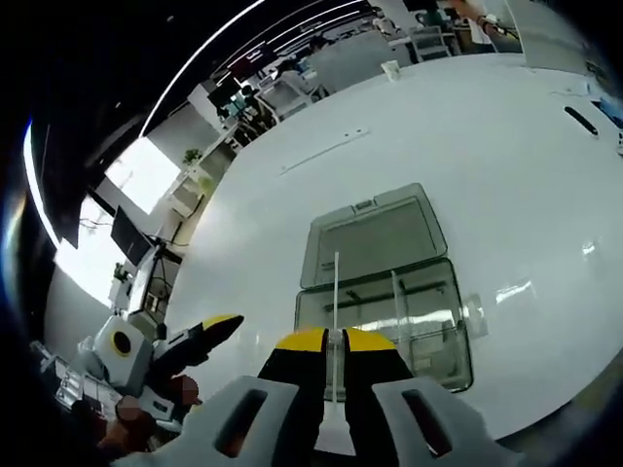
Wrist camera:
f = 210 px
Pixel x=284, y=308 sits 10.9 inches from the camera.
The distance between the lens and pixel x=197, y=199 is 151.4 inches.
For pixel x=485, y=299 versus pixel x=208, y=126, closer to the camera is pixel x=485, y=299.
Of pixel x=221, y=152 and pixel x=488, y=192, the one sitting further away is pixel x=221, y=152.
